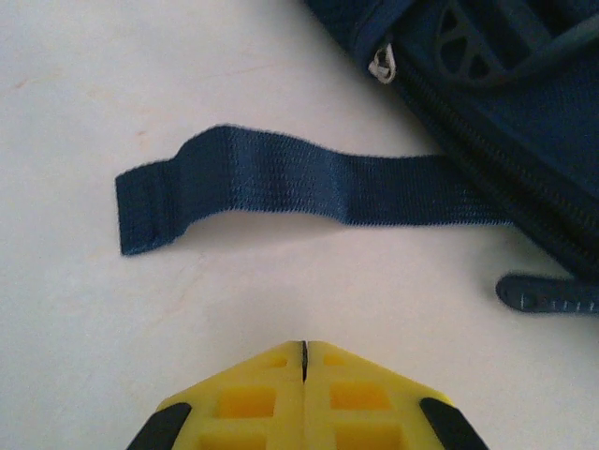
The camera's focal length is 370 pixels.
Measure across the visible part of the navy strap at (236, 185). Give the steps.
Actual span ~ 10.9 cm
Opposite edges: (117, 195), (453, 167)
Span in pixels = sqrt((453 - 117)**2 + (195 - 167)**2) = 337 px
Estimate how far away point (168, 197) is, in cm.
11.0
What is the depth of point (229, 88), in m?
0.127
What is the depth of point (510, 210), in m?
0.108
